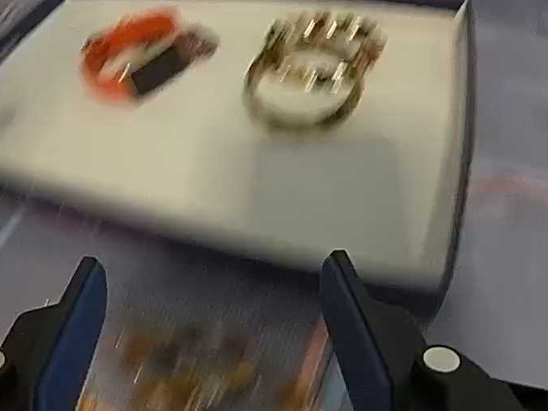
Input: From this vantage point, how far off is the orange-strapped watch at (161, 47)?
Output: 0.275 metres
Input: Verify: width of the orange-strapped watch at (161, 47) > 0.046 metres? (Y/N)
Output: Y
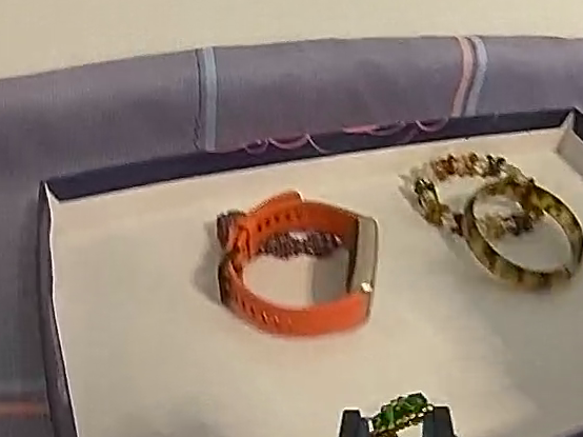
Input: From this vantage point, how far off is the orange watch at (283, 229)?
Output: 0.284 metres
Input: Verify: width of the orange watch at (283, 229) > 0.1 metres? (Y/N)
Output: N
